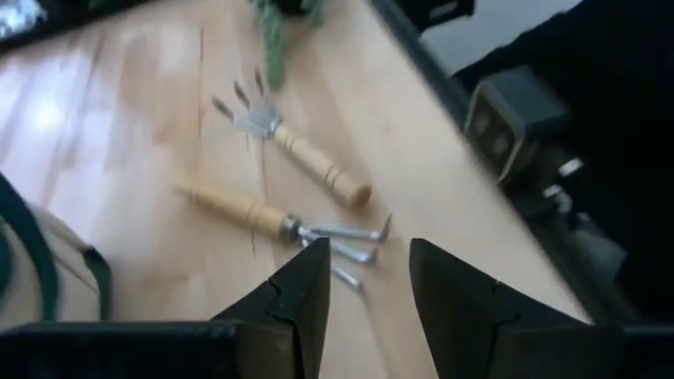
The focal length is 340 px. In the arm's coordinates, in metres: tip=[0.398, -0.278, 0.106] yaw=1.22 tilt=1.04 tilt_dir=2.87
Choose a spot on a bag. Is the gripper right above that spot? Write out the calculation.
Bag: at (55, 270)
Going straight down, the gripper lands at: (384, 335)
Offset right in the image ≈ -0.154 m
Offset up in the image ≈ 0.020 m
Image right, in the arm's axes = (cos(yaw), sin(yaw)) = (cos(1.22), sin(1.22)) = (0.344, 0.939)
Image up, in the arm's axes = (-sin(yaw), cos(yaw)) = (-0.939, 0.344)
Move = offset right × image right + offset up × image up = -0.154 × (0.344, 0.939) + 0.020 × (-0.939, 0.344) = (-0.072, -0.138) m
Target = tip + move = (0.398, -0.278) + (-0.072, -0.138) = (0.326, -0.416) m
Length of the move = √((-0.072)² + (-0.138)²) = 0.156 m
Lined up (within 0.02 m)? 0.156 ≥ 0.02, so no
